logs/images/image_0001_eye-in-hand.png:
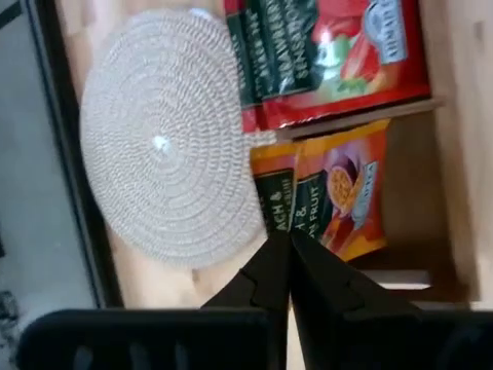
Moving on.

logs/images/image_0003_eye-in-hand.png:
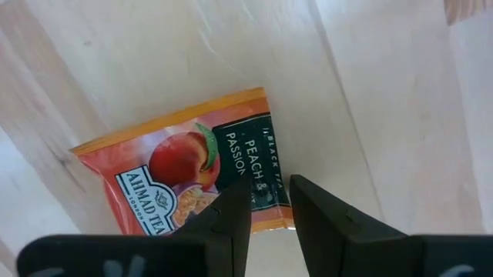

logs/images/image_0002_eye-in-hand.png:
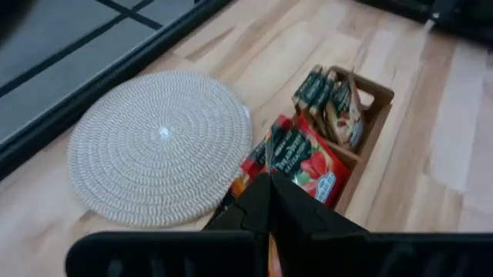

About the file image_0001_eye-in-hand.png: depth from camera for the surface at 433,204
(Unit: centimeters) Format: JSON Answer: {"answer_cm": 17.4}
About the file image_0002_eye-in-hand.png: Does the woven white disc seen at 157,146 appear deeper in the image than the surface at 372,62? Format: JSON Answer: {"answer": false}
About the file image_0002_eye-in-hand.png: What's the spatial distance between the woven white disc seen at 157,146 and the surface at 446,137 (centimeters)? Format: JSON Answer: {"answer_cm": 33.4}
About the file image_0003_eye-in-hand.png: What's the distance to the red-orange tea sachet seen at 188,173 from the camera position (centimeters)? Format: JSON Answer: {"answer_cm": 10.2}
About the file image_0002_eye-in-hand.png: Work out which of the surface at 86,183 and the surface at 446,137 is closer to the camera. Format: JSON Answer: {"answer": "surface at 86,183"}
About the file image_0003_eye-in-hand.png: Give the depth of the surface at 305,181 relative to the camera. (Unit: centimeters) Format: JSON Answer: {"answer_cm": 9.7}
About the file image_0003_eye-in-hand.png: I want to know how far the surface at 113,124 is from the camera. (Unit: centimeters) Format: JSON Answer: {"answer_cm": 10.1}
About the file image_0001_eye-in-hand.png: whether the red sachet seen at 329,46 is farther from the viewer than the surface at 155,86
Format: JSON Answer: {"answer": false}
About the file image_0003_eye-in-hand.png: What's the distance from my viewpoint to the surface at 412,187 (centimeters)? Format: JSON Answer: {"answer_cm": 11.2}
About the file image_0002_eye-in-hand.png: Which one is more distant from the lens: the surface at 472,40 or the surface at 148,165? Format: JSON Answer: {"answer": "surface at 472,40"}
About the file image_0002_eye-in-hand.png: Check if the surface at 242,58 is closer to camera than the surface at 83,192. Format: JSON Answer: {"answer": false}
